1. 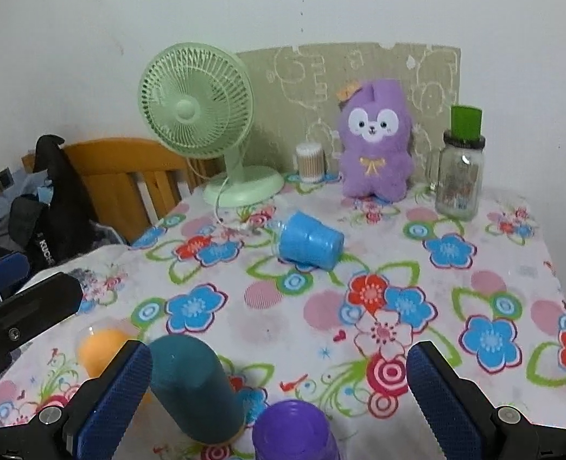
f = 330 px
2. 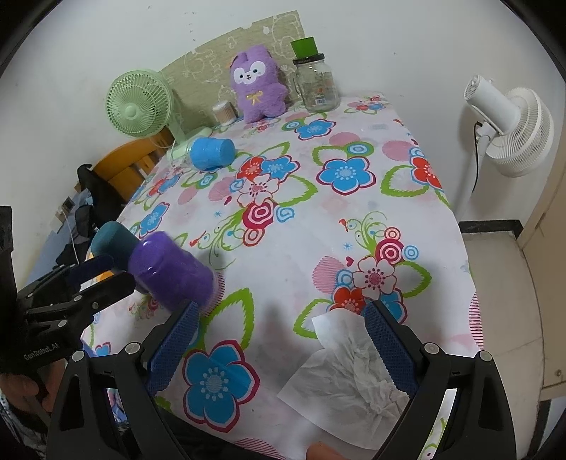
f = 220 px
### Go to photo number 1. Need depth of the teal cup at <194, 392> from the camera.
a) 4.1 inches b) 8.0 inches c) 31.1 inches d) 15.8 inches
b) 8.0 inches

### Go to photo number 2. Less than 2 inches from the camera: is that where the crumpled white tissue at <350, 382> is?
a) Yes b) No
b) No

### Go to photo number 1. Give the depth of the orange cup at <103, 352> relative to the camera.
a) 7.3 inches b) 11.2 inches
b) 11.2 inches

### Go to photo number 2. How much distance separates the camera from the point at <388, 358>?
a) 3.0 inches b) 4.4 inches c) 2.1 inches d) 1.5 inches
a) 3.0 inches

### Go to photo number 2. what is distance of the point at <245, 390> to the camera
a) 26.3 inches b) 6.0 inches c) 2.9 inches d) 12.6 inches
b) 6.0 inches

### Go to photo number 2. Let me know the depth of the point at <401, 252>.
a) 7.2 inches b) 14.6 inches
a) 7.2 inches

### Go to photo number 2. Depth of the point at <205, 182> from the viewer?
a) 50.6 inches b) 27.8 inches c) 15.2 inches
c) 15.2 inches

